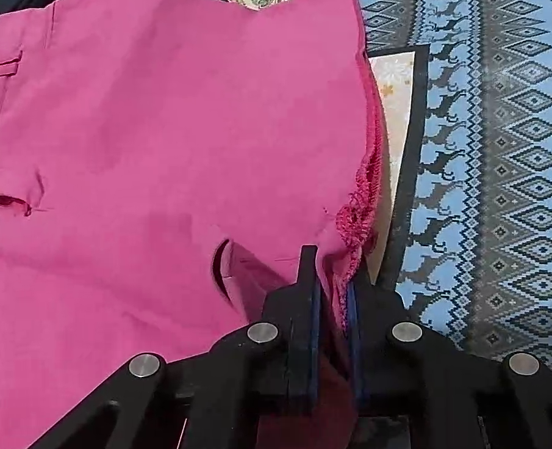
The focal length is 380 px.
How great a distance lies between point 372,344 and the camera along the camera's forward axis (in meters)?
0.081

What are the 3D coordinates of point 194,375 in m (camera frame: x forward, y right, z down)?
(0.075, -0.018, 0.032)

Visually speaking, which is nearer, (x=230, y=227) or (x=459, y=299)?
(x=459, y=299)

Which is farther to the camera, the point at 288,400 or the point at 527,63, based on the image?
the point at 527,63

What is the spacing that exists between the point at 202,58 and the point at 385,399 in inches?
8.19

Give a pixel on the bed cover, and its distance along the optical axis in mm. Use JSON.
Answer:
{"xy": [491, 130], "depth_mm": 138}

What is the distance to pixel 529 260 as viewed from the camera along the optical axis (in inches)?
4.29

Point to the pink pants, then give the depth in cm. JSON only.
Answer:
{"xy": [125, 130], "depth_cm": 18.9}

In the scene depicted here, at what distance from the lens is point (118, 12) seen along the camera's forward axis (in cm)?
21.7

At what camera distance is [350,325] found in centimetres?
8.9

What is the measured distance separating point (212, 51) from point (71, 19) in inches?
4.77

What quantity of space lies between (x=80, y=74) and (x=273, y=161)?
0.480 ft

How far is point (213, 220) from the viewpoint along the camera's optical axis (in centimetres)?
15.2

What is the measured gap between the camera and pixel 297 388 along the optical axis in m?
0.073

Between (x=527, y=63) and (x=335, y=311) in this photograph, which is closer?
(x=335, y=311)

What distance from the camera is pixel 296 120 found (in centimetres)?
17.4

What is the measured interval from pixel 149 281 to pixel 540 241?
0.471ft

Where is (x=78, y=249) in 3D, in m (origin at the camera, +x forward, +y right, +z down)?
(0.150, -0.087, 0.014)

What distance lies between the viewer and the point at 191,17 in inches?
8.98
